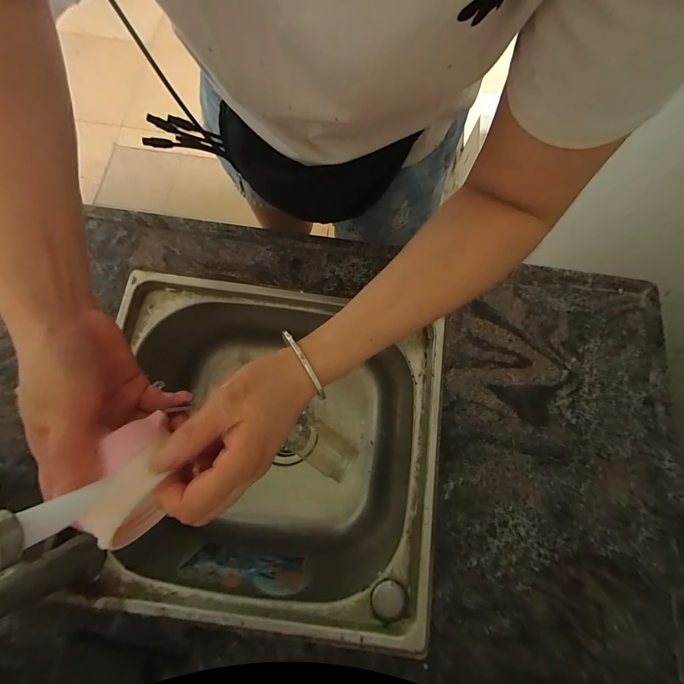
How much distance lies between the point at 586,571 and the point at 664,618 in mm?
88

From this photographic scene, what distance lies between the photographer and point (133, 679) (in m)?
0.297

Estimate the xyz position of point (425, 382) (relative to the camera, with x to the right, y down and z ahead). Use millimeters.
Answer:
(106, 51, 397)

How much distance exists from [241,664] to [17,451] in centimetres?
33.8

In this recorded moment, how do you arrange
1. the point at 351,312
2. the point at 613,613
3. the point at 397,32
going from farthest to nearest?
the point at 613,613 → the point at 351,312 → the point at 397,32

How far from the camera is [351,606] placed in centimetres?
34.1

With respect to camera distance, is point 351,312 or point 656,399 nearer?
point 351,312

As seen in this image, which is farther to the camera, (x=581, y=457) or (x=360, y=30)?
(x=581, y=457)

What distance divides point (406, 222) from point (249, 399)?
0.426 meters

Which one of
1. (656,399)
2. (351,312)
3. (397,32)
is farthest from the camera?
(656,399)

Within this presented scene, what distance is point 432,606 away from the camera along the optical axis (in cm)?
33.3

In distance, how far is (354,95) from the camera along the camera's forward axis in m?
0.210

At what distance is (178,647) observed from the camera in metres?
0.316

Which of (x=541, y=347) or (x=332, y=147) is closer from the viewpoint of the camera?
(x=332, y=147)

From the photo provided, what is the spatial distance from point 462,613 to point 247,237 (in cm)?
50.5

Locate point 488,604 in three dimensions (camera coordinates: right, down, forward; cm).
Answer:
(15.5, 27.8, 33.3)

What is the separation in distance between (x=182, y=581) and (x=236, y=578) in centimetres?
5.8

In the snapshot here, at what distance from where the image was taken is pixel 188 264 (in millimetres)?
412

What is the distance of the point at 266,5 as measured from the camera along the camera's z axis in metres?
0.174

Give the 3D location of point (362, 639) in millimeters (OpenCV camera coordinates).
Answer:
(21, 307, 324)

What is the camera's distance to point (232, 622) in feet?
1.072

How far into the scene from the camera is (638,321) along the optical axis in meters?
0.401

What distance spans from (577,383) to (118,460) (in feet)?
1.543
